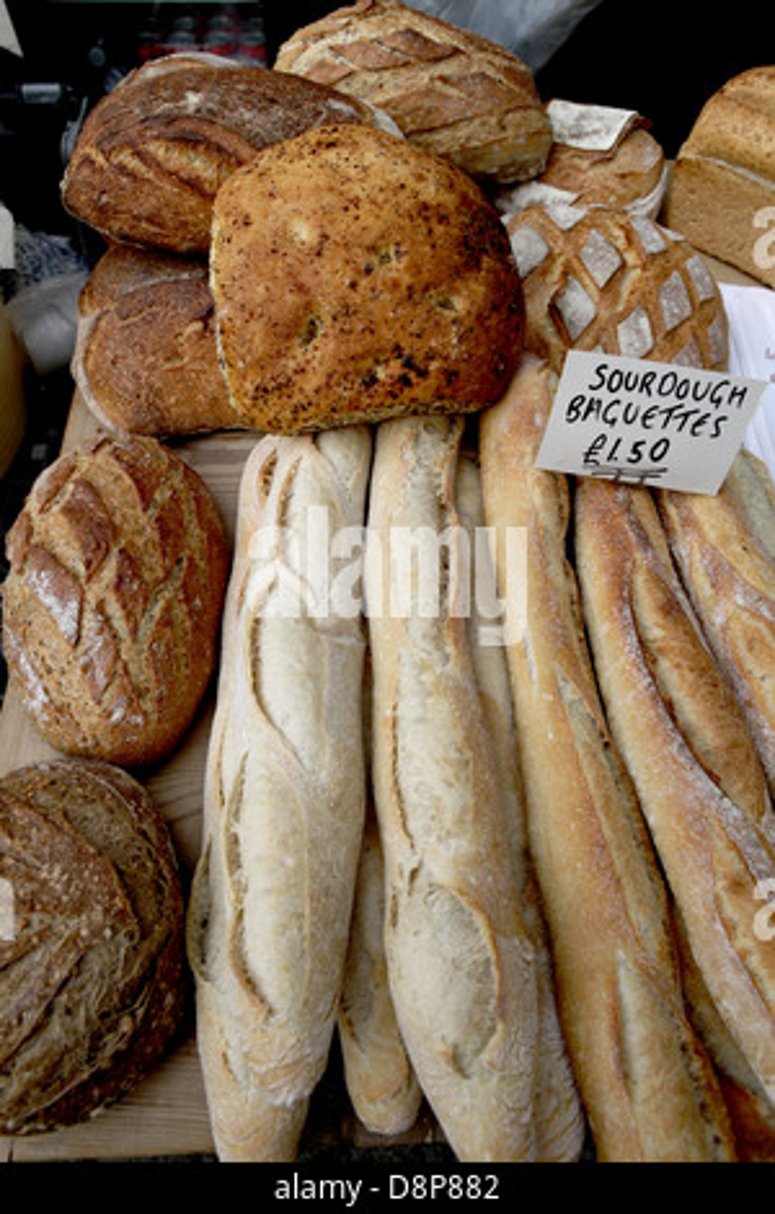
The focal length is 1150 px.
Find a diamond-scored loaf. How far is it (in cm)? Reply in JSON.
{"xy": [616, 288], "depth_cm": 89.1}
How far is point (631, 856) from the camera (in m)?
0.727
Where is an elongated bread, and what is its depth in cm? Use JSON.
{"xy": [590, 830], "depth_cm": 72.3}
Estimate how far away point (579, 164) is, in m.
1.051
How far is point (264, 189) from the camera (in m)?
0.797
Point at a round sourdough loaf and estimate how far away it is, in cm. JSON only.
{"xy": [184, 143], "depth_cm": 87.7}
